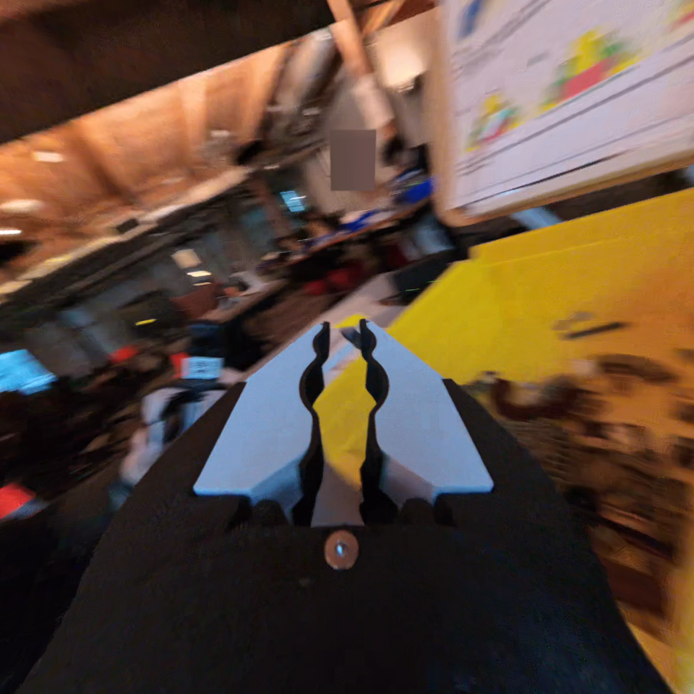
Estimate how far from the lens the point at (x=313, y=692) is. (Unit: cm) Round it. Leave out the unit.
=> 4
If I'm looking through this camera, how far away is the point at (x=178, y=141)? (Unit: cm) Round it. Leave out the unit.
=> 452
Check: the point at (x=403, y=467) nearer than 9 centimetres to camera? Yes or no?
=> Yes.
